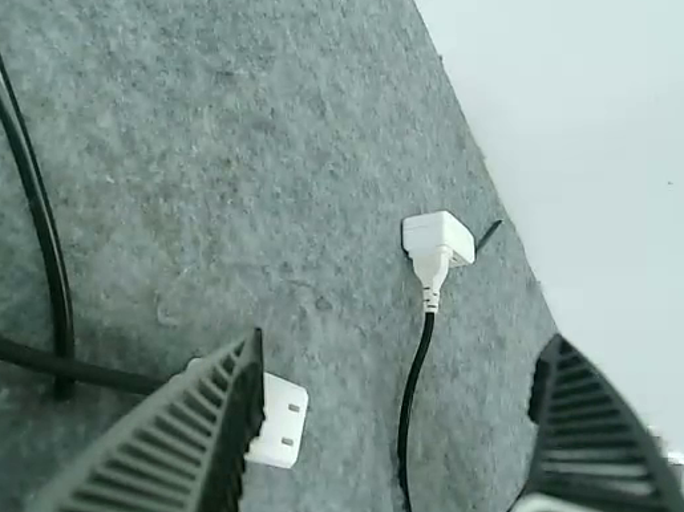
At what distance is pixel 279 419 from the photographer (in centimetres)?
21.4

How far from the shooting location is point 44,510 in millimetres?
74

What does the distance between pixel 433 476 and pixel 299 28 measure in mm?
256

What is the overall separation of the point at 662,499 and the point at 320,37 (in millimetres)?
281

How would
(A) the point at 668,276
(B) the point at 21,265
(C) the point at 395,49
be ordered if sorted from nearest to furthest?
(B) the point at 21,265, (C) the point at 395,49, (A) the point at 668,276

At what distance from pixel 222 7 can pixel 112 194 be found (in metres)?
0.105

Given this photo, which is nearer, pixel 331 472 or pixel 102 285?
pixel 102 285

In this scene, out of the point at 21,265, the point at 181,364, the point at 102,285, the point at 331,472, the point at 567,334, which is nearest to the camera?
the point at 21,265

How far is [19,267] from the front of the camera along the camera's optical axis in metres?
0.160

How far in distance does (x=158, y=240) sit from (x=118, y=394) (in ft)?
0.168

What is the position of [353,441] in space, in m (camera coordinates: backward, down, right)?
(-0.282, 0.087, 0.006)

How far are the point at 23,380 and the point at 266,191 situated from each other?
12.5cm

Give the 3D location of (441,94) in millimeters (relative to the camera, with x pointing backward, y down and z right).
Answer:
(-442, -119, 73)

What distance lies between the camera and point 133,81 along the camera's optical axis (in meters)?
0.201

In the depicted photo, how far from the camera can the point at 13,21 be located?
167mm

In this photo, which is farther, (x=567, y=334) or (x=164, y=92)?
(x=567, y=334)

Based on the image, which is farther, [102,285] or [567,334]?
[567,334]

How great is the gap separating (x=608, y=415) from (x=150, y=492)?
0.219 feet

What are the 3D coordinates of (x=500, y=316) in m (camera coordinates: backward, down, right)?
(-0.483, 0.048, 0.126)

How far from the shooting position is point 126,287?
18.7 centimetres

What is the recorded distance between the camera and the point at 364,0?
35.8 centimetres

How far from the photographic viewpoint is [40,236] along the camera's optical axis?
16.5 centimetres

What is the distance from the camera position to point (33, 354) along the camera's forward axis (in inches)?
6.10
